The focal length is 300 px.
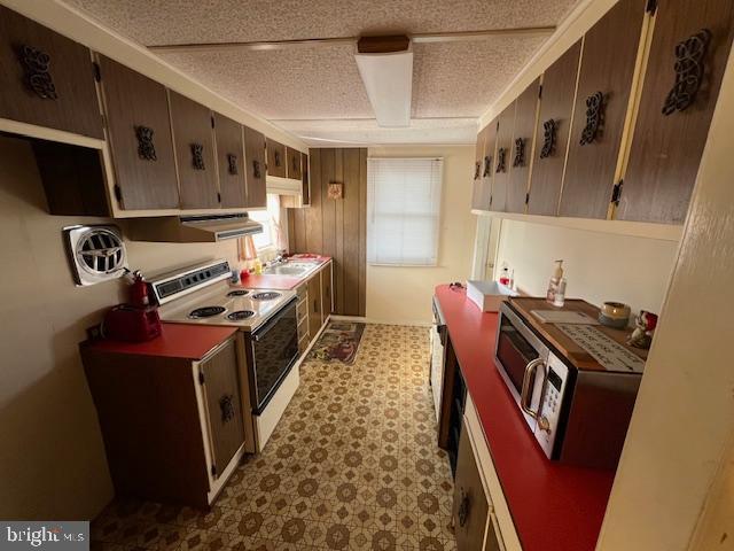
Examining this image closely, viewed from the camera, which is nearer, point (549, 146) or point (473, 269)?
point (549, 146)

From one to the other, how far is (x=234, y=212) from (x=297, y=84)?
3.16ft

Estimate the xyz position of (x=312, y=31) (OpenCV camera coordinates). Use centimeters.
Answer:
(-23, -101, 123)

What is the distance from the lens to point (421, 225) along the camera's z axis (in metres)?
3.86

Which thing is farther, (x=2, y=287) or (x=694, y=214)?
(x=2, y=287)

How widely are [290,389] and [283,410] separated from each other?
170mm

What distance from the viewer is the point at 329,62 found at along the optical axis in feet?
4.88

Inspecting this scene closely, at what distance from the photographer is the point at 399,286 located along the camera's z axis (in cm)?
410

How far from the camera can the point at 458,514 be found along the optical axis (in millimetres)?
1394

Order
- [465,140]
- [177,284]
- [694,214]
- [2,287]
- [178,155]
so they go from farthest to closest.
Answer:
[465,140], [177,284], [178,155], [2,287], [694,214]

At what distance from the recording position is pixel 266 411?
2.08 metres

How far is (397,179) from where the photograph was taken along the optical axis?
148 inches

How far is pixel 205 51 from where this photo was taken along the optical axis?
138cm

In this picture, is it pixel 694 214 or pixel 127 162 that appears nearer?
pixel 694 214

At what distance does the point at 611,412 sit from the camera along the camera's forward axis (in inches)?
34.7

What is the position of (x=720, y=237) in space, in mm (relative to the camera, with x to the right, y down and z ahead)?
(395, -43, 331)

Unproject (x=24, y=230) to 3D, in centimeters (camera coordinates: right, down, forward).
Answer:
(-142, -19, 123)

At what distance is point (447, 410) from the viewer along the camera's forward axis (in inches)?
80.5

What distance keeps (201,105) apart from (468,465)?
2.37 m

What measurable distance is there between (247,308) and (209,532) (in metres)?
1.25

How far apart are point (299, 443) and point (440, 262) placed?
2.72m

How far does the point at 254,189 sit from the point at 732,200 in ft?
8.35

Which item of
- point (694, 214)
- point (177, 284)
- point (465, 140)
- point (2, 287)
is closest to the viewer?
point (694, 214)
